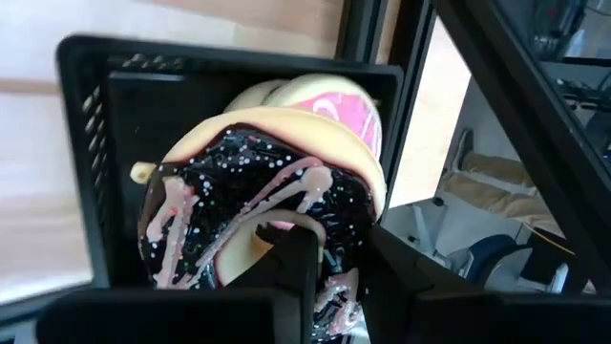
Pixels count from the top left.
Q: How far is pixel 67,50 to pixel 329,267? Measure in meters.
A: Around 0.097 m.
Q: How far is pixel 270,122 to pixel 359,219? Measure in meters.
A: Around 0.037 m.
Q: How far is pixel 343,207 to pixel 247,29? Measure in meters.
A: Around 0.129 m.
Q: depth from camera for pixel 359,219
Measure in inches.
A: Around 3.5 in.
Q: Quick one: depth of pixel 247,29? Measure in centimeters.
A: Around 17.0 cm.
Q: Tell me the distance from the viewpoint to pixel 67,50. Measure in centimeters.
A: Around 8.7 cm.
